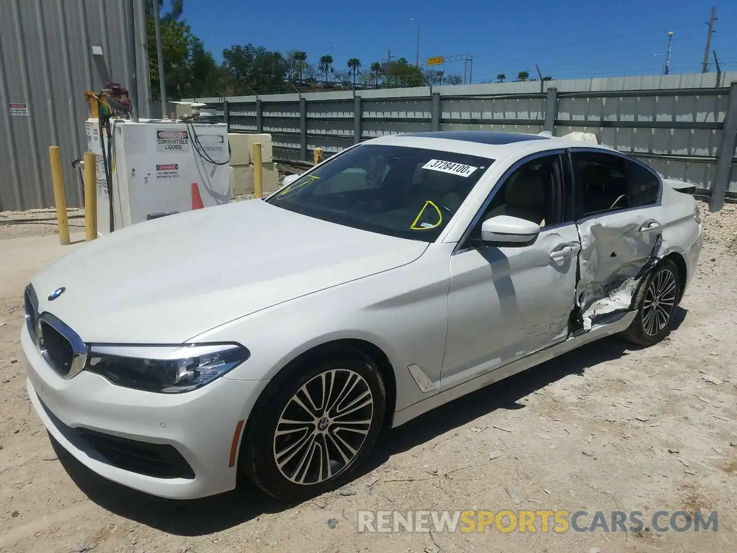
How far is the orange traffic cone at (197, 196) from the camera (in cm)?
796.9
